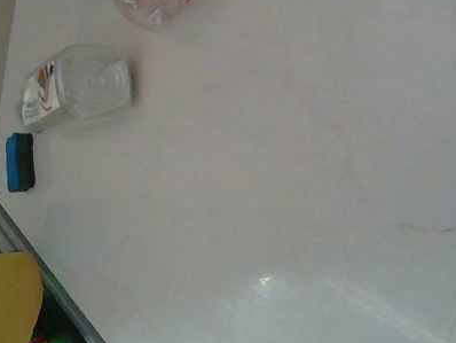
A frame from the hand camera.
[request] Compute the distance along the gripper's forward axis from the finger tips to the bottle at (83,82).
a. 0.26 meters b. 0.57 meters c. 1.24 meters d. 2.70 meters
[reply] a.
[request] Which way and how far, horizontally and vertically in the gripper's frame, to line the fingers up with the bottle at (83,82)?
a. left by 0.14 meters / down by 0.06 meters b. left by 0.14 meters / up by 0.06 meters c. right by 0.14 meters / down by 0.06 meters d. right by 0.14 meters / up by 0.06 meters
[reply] a.
